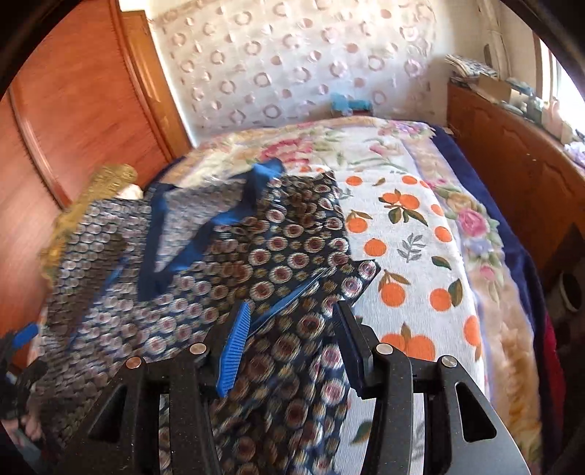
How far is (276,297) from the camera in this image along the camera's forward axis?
0.164m

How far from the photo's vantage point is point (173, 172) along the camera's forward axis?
94.3 centimetres

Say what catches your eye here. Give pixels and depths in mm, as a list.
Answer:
- bed (413, 256): 170 mm

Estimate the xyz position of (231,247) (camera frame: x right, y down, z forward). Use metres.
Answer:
(-0.056, -0.001, 0.206)

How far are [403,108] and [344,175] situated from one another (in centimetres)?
170.5

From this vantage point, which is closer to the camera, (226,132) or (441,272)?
(441,272)

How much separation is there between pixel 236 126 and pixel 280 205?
6.454ft

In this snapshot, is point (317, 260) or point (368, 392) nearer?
point (368, 392)

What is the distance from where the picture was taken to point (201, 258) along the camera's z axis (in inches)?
8.27

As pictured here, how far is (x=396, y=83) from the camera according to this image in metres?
1.232

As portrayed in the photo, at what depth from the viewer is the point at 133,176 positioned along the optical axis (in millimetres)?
375

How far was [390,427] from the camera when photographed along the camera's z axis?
41 mm

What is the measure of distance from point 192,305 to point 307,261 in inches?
4.19

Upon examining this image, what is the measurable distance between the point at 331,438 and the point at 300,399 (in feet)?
0.109

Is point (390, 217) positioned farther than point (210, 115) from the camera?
No

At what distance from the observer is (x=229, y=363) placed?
0.077 metres

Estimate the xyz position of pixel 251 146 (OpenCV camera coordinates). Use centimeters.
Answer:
(-21.0, -51.9, 105.5)

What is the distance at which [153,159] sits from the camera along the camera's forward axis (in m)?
0.997
